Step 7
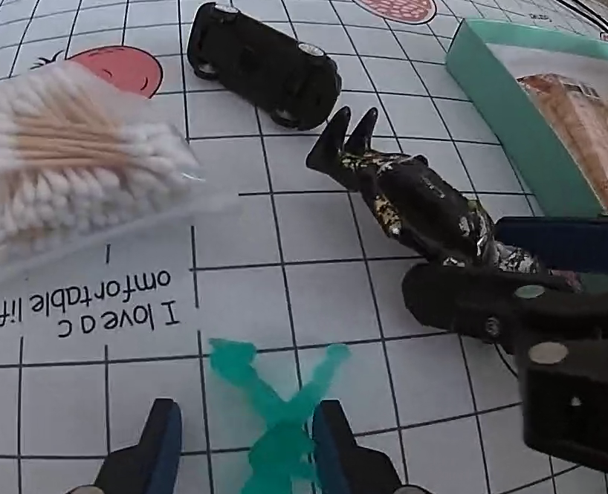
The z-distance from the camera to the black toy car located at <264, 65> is 6.8 in.
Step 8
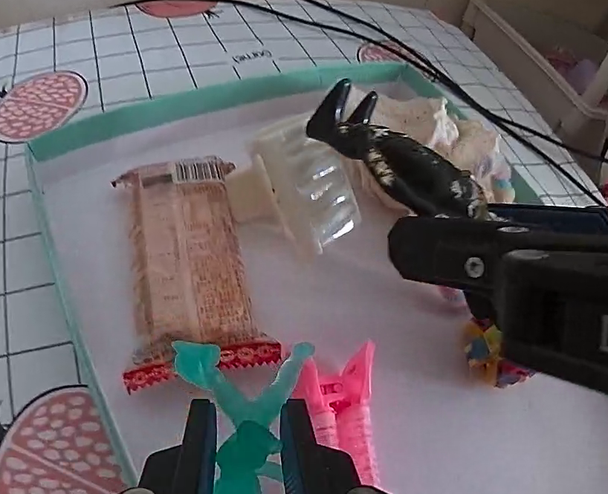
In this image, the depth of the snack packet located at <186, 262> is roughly 6.4 in.
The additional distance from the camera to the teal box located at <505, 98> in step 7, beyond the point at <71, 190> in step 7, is 2.7 in.
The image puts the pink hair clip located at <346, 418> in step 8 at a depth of 5.7 in.
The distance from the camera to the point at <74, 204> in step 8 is 7.6 in.
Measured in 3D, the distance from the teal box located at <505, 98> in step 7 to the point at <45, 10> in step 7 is 10.0 in.
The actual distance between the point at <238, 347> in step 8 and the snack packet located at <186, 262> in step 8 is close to 1.4 in.
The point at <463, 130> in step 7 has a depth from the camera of 8.2 in.
